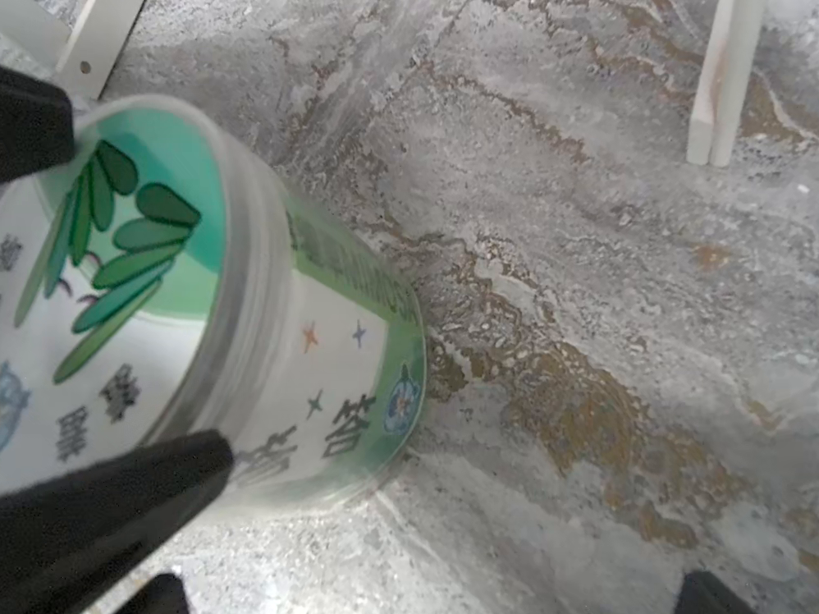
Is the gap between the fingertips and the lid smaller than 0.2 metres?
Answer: Yep.
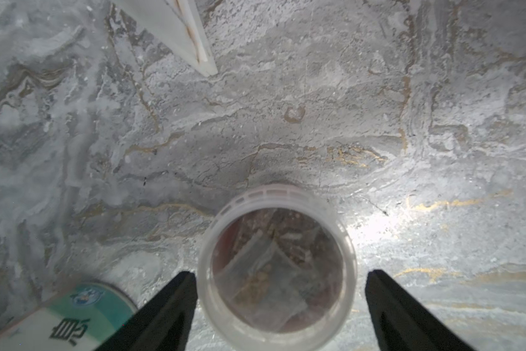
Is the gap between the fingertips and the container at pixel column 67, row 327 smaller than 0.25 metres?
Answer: Yep.
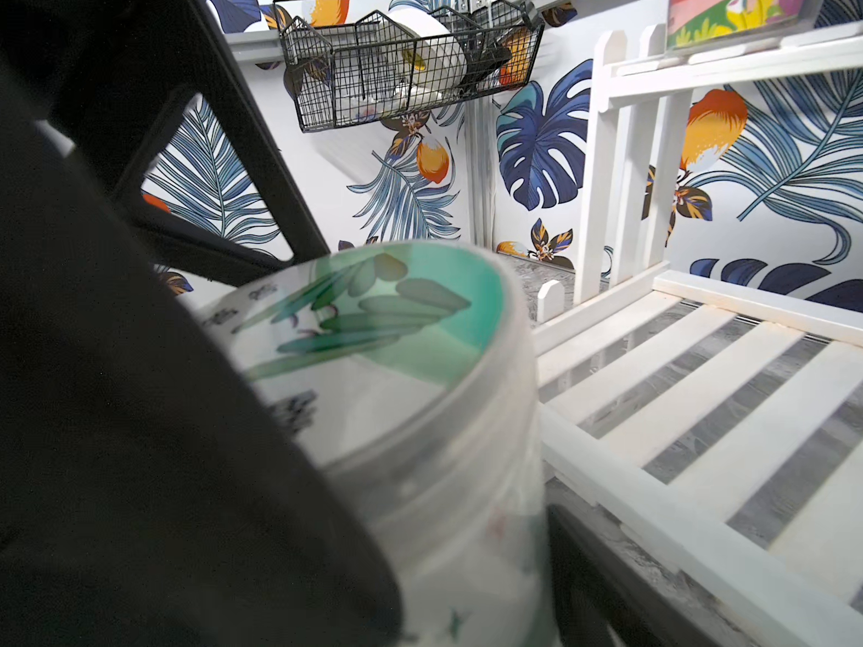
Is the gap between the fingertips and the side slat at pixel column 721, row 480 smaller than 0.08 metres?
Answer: Nope.
